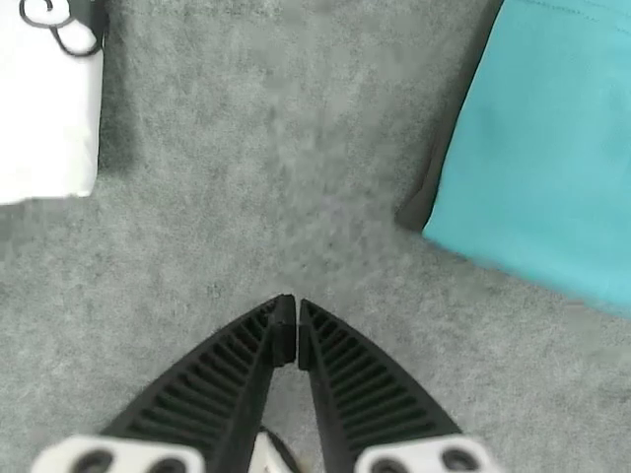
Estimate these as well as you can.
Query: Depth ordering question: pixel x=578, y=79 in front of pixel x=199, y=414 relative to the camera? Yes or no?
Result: no
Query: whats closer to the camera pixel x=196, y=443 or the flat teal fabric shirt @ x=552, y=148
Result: pixel x=196, y=443
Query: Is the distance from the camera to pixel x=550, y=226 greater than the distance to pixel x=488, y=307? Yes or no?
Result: no
